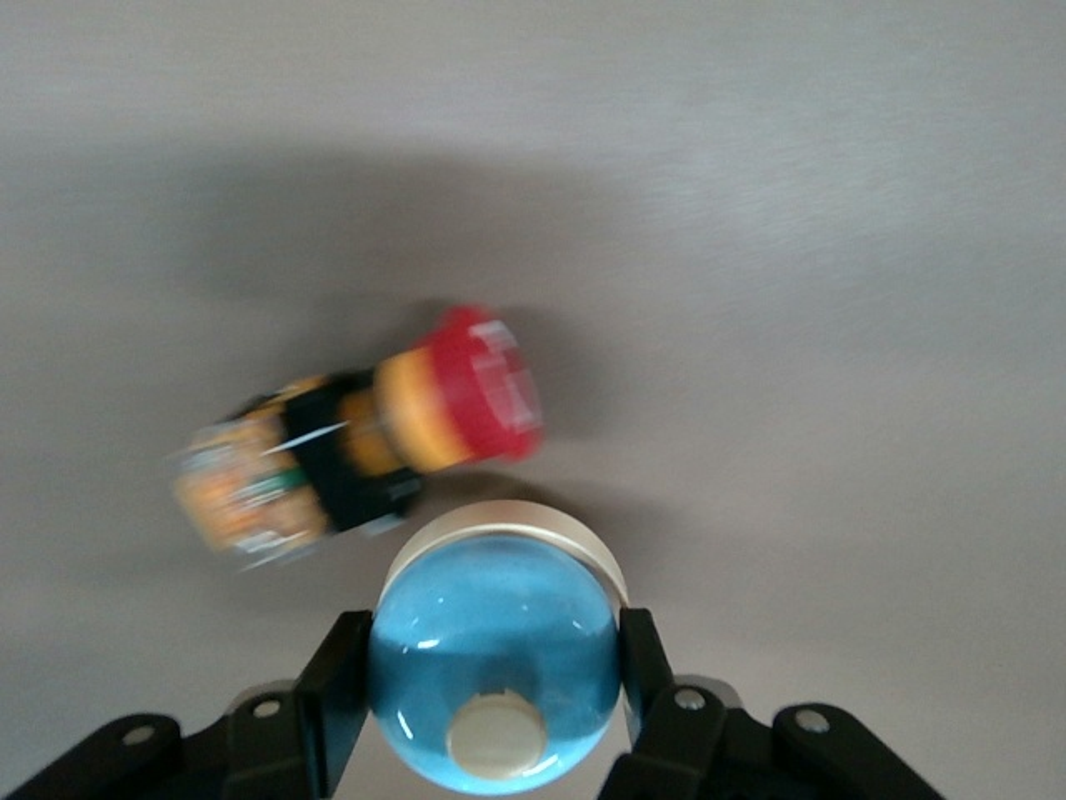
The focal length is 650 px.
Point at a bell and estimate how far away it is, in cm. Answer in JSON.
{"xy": [495, 650], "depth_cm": 12.8}
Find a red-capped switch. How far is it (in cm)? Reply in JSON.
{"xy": [358, 444], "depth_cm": 14.5}
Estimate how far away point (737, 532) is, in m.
0.183
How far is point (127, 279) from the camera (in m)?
0.160
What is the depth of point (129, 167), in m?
0.152
